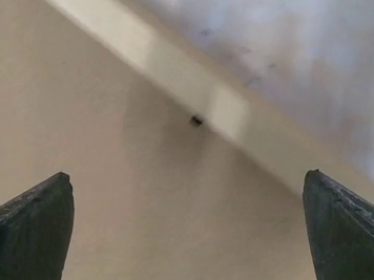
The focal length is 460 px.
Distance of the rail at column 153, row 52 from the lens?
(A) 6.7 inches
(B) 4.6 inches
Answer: (A) 6.7 inches
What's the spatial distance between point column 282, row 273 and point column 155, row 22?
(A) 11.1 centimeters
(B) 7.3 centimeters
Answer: (A) 11.1 centimeters
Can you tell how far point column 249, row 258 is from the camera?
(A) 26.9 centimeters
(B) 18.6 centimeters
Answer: (B) 18.6 centimeters
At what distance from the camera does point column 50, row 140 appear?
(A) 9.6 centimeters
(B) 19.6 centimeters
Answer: (B) 19.6 centimeters
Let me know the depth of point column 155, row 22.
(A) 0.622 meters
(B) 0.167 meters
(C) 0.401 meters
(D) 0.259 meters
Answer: (B) 0.167 meters
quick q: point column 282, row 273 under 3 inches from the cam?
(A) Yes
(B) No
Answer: (B) No
